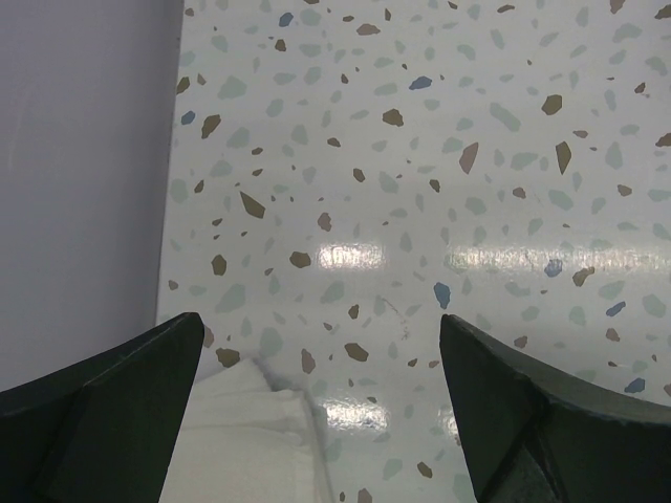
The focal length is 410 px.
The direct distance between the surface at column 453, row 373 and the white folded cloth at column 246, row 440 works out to 9.5 inches.
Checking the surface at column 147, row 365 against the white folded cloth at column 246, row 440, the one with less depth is the surface at column 147, row 365.
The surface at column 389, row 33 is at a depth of 14.4 inches.
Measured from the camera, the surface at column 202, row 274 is 14.6 inches away.
